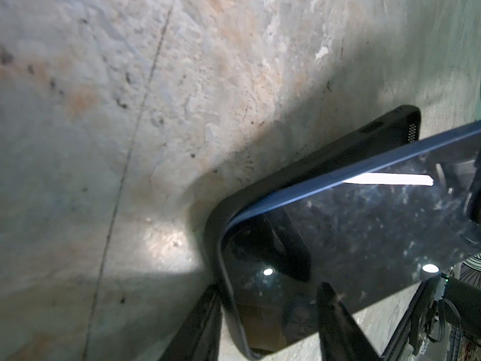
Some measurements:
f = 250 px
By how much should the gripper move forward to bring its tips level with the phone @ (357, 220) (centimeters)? About 1.6 cm.
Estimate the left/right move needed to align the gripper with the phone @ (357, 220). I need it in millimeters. 37 mm right.
